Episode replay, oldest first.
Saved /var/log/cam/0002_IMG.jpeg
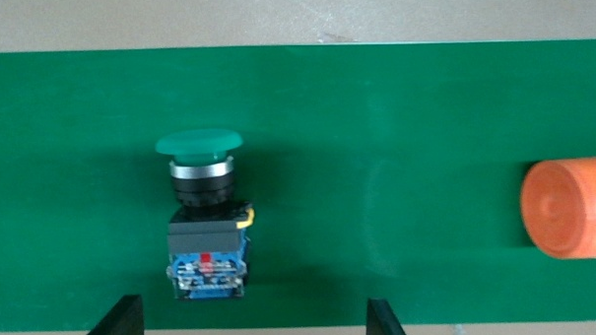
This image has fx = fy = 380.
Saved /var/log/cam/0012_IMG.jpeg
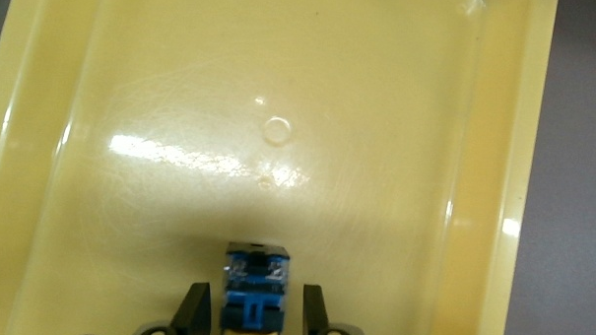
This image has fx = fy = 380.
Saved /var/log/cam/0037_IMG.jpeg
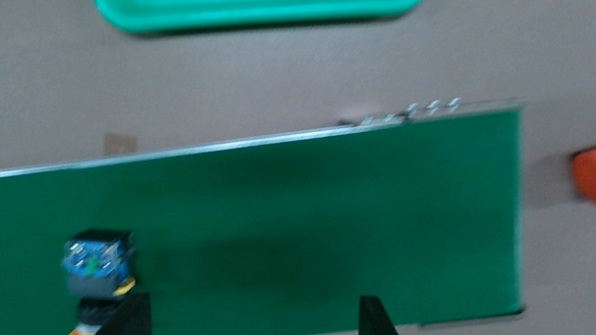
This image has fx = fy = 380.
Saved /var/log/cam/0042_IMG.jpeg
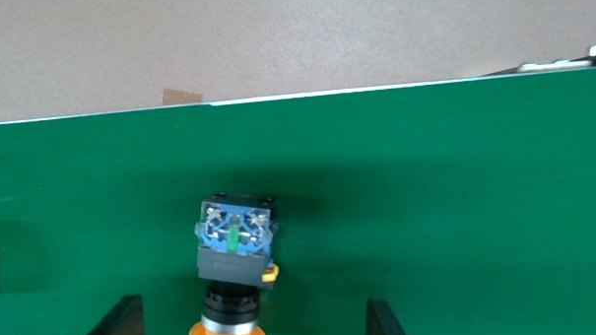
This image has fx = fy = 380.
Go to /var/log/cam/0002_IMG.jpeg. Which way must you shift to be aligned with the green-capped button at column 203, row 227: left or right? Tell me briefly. Left, no doubt.
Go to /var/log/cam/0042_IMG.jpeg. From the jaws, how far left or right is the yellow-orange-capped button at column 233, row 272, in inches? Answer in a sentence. That's 0.5 in to the left.
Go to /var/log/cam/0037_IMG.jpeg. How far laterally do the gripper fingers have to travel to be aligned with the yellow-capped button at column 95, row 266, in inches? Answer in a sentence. It comes to 4.6 in to the left.
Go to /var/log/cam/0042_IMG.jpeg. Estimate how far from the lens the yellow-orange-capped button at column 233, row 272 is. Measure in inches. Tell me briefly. Depth: 6.9 in.
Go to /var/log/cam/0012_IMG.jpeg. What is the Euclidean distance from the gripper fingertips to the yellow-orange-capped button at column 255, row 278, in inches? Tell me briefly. About 0.5 in straight-line.
